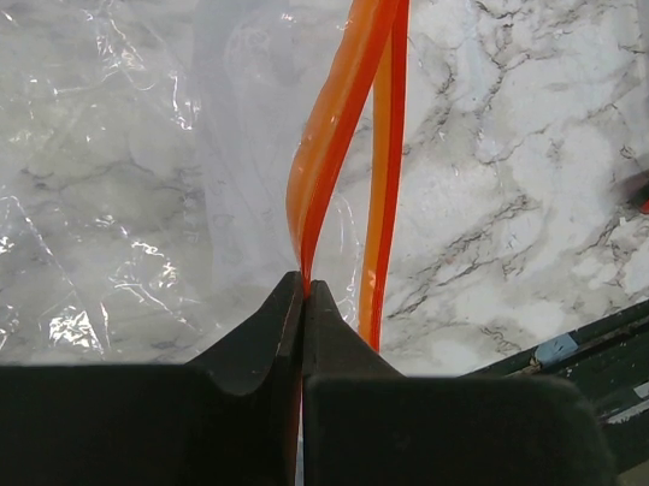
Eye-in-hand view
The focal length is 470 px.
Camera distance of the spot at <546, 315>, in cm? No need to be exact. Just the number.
35
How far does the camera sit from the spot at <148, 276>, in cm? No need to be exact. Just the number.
27
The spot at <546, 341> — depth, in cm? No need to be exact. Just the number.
36
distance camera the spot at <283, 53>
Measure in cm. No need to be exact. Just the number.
26
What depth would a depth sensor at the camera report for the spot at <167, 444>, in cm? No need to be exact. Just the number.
4
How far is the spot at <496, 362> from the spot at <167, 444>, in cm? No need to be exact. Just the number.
35
